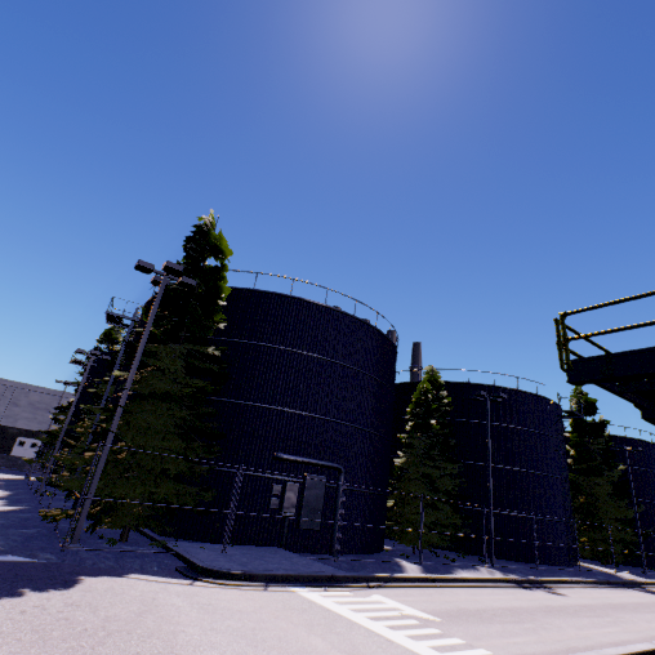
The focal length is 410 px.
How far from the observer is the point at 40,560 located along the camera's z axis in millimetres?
12200

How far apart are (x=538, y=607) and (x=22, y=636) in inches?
621

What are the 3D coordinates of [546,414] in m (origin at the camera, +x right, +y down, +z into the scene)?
(18.24, 7.20, 34.73)

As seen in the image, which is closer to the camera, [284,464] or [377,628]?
[377,628]

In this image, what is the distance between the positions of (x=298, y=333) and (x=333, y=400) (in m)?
4.04

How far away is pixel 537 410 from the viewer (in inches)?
1351

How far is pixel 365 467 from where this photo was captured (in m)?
23.1

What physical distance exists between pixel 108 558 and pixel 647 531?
147ft

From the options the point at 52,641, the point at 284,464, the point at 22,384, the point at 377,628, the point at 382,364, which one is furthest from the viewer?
the point at 22,384

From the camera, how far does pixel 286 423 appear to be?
20.9 meters

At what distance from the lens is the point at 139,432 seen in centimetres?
1600

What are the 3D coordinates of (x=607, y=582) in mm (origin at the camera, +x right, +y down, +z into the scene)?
(16172, 14596, 24667)

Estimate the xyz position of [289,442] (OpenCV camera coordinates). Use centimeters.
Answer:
(-184, 560, 2071)

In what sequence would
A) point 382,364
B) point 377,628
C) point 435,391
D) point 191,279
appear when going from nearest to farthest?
point 377,628 < point 191,279 < point 382,364 < point 435,391

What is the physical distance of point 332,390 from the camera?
22.5 m

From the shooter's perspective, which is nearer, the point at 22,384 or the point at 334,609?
the point at 334,609

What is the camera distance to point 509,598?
16.4m

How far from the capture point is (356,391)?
77.2 ft

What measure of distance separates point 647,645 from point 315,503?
12.7 meters

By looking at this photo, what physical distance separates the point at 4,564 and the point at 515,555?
30057 millimetres

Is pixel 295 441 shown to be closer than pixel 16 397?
Yes

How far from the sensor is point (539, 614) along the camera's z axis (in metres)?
14.4

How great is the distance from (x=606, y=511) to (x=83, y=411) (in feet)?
155
